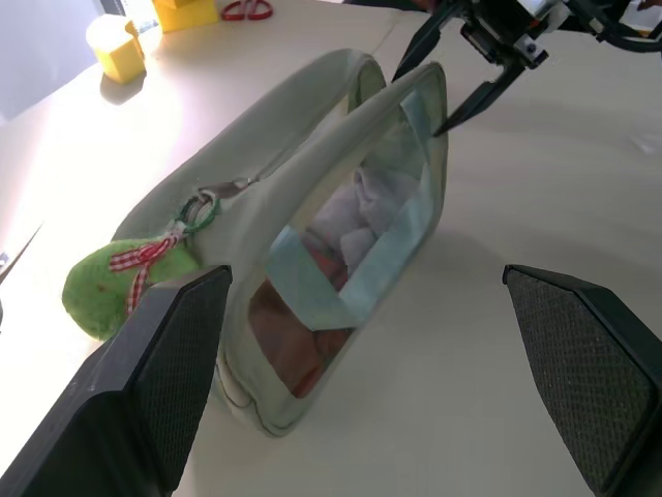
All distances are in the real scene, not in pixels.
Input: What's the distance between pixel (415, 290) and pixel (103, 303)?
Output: 222 mm.
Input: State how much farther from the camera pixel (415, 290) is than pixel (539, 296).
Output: 231 mm.
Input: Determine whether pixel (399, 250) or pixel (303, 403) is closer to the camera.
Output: Pixel (303, 403).
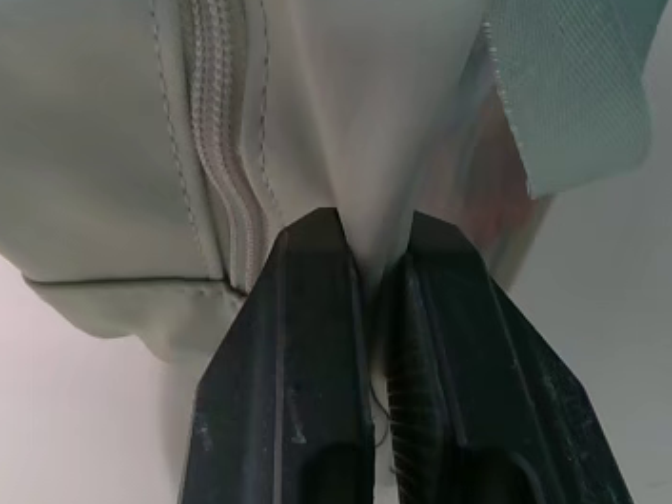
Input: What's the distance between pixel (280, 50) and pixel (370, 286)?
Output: 32 mm.
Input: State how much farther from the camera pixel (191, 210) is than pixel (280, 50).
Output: 28 mm.
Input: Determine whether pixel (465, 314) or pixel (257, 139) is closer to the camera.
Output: Pixel (465, 314).
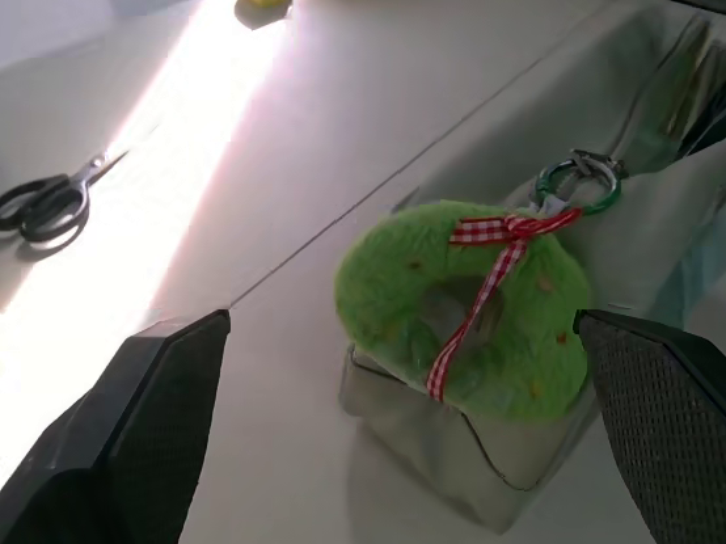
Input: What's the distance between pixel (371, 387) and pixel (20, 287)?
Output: 245 mm.
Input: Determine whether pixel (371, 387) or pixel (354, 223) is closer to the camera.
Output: Pixel (371, 387).
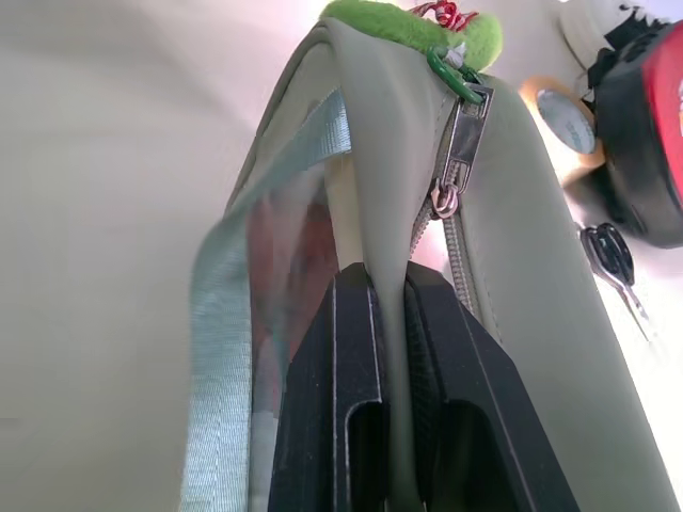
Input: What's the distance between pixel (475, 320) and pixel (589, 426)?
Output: 38 mm.
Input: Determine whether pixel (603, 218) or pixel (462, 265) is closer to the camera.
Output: Pixel (462, 265).
